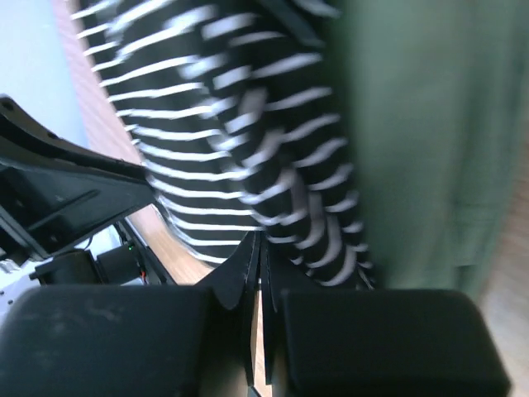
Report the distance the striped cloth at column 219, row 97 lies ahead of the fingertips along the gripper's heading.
It's 10 millimeters.

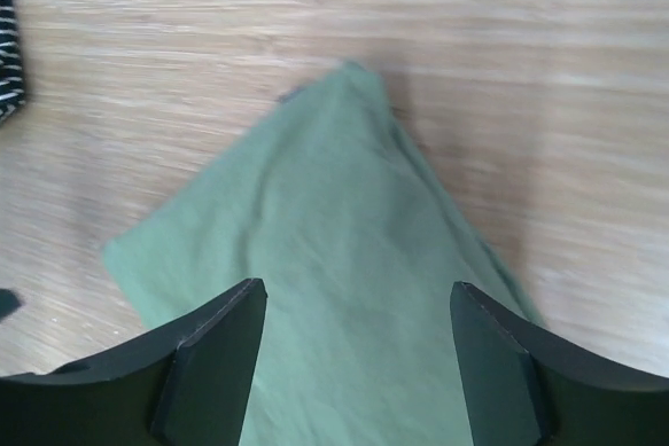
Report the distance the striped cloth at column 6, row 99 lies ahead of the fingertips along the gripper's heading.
It's 219 millimeters.

